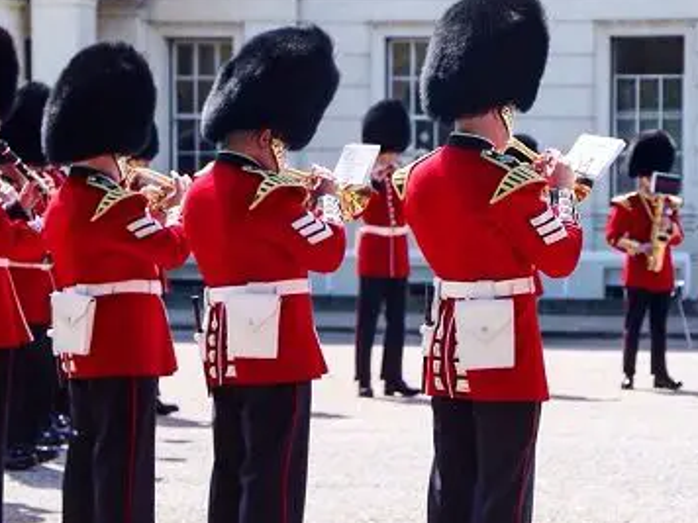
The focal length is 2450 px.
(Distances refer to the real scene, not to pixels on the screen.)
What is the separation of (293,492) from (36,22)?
1746 cm

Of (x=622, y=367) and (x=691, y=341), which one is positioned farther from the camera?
(x=691, y=341)

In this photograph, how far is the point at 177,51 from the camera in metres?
25.4

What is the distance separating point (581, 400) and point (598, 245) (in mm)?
9352

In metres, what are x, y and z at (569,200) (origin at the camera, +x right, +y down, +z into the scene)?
(0.59, -0.16, 6.53)

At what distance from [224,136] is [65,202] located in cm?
78

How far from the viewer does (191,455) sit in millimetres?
11469

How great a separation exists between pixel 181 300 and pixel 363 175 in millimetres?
17014

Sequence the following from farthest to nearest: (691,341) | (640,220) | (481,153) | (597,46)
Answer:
(597,46) → (691,341) → (640,220) → (481,153)

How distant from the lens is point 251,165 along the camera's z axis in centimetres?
699

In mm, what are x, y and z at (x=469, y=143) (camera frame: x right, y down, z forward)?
(318, -310, 6452)

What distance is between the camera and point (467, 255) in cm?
641

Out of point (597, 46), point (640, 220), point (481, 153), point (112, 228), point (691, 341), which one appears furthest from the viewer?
point (597, 46)

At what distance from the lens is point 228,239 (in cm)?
694

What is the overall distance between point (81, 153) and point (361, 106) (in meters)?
16.9

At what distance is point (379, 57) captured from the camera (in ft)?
80.3

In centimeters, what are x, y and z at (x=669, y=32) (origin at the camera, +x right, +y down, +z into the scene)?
(311, -223, 2364)

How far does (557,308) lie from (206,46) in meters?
4.86

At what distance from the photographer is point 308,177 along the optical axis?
6.98 m

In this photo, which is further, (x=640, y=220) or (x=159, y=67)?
(x=159, y=67)

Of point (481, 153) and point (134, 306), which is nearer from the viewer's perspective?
point (481, 153)

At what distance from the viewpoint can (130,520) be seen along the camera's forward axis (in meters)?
7.57

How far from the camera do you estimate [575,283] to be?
2350 centimetres
